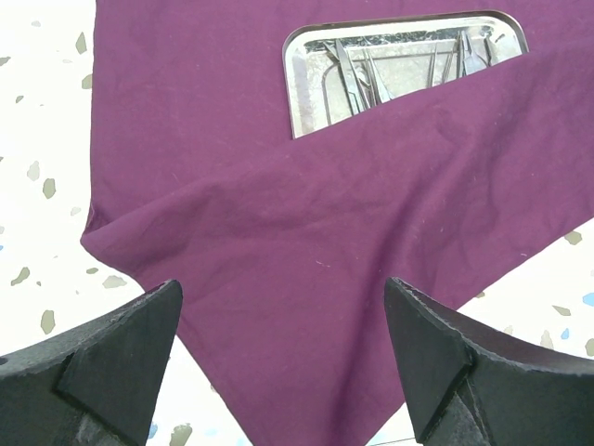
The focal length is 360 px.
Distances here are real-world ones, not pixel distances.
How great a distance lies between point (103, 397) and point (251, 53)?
1.133 feet

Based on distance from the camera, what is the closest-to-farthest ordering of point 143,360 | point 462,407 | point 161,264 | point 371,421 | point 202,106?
point 462,407 < point 143,360 < point 371,421 < point 161,264 < point 202,106

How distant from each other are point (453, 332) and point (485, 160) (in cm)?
29.8

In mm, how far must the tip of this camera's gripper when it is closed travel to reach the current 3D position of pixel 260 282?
167

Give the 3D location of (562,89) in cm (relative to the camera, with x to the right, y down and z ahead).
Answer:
(26.1, -13.7, 36.0)

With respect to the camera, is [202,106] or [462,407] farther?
[202,106]

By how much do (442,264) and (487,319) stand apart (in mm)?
60

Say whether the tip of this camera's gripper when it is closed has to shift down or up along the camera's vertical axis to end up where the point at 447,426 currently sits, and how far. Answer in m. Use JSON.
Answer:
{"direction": "down", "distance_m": 0.025}

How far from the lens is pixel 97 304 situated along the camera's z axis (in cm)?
30.4

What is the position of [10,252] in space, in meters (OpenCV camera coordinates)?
(-0.255, 0.023, 0.312)

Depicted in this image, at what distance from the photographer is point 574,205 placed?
1.092 ft

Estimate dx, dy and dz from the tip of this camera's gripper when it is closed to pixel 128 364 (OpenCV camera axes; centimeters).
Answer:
(-4.0, 1.4, -4.9)

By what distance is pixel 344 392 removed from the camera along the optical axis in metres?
0.29

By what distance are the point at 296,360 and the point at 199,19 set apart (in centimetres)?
34.3

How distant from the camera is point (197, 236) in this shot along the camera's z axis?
1.042ft

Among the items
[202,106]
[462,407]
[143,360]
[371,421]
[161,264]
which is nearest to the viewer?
[462,407]

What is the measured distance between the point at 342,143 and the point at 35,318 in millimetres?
305

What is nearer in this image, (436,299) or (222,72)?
(436,299)

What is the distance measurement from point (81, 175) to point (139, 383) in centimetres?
28.6

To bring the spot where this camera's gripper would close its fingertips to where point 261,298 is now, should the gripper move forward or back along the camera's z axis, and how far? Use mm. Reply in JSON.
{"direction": "forward", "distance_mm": 160}

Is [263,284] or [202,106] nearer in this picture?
[263,284]

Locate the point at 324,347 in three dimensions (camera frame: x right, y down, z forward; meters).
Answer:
(0.018, 0.101, 0.300)

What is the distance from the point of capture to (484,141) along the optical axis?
0.34 m

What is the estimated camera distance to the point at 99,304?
304 millimetres

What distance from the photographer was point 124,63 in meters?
0.35

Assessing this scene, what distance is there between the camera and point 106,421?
8.8 centimetres

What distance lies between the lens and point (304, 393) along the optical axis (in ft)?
0.96
